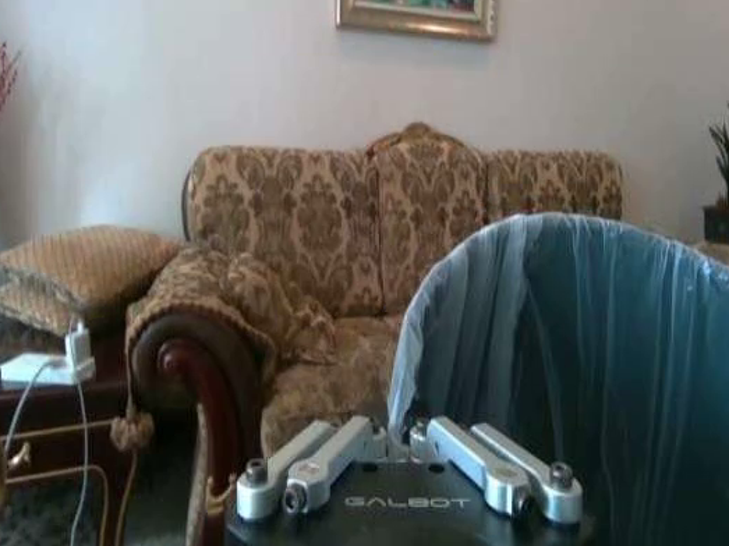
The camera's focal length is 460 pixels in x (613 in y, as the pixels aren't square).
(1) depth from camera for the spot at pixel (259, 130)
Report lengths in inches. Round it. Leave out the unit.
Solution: 79
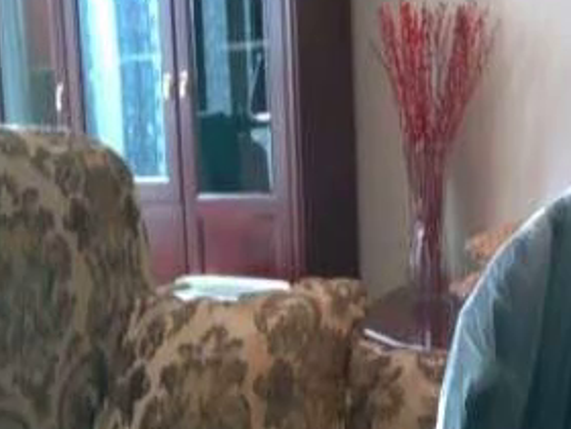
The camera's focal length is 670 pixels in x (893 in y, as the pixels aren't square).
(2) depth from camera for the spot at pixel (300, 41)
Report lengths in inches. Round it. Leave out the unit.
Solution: 86
